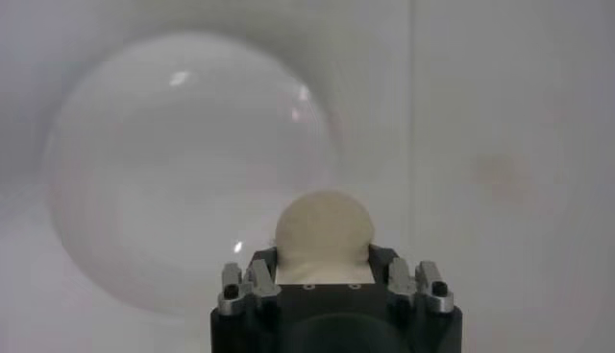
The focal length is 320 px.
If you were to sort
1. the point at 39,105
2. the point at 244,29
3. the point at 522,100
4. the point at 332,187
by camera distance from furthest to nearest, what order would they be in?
the point at 522,100, the point at 332,187, the point at 244,29, the point at 39,105

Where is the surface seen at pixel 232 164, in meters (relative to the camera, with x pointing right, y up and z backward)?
(-0.093, 0.021, -0.380)

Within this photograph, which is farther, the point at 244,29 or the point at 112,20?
the point at 244,29

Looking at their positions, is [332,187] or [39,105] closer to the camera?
[39,105]

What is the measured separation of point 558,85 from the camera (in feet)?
2.010

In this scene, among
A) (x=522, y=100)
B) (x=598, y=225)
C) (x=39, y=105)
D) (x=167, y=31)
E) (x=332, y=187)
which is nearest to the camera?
(x=39, y=105)

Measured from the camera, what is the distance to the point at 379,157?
0.470 metres

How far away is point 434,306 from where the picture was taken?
151mm

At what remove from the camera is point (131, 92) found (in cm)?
32.2

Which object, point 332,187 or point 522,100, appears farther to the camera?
point 522,100

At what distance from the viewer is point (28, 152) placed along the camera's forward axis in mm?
302

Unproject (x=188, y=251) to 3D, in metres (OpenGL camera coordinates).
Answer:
(-0.142, -0.081, -0.369)

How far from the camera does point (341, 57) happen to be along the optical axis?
1.412 ft

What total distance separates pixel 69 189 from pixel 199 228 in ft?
0.434

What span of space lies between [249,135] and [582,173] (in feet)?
2.382

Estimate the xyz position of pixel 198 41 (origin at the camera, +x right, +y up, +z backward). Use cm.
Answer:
(-11.8, 14.9, -33.3)

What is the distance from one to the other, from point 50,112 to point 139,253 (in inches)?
6.54

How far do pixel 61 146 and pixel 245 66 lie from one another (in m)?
0.200

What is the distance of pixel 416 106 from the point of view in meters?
0.486

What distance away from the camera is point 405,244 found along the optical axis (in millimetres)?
506

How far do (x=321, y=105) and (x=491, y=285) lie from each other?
47.3 cm

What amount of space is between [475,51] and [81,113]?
0.561m

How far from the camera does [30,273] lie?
0.311 m
